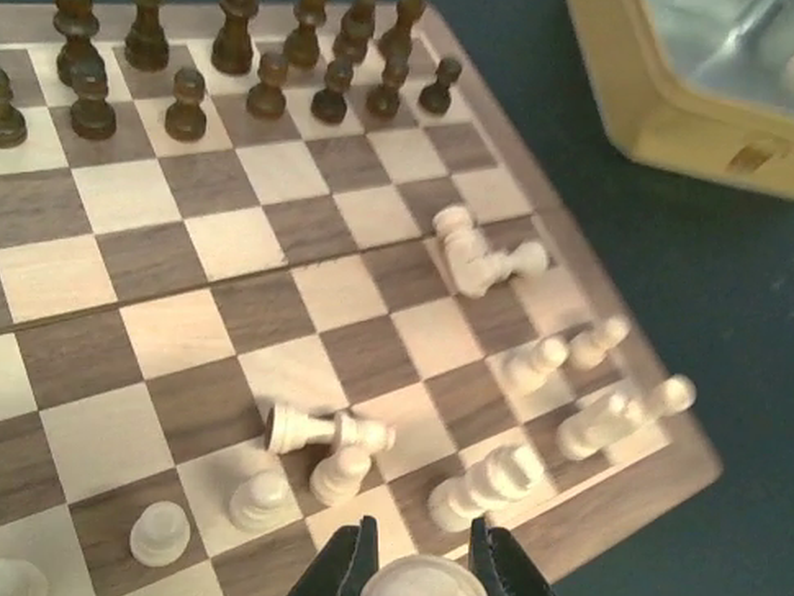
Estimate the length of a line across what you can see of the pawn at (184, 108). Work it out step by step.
True size ≈ 2.8 cm
Edge pixels: (184, 67), (184, 141)
Size in the image = 141 - 67 = 74 px
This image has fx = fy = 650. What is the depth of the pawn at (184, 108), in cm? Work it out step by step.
Depth = focal length × true size / size in the image = 650 × 2.8 / 74 = 24.6 cm
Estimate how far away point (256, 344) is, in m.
0.223
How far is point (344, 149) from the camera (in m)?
0.281
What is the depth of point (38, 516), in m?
0.176
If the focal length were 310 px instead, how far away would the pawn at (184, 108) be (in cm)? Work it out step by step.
Depth = focal length × true size / size in the image = 310 × 2.8 / 74 = 11.7 cm
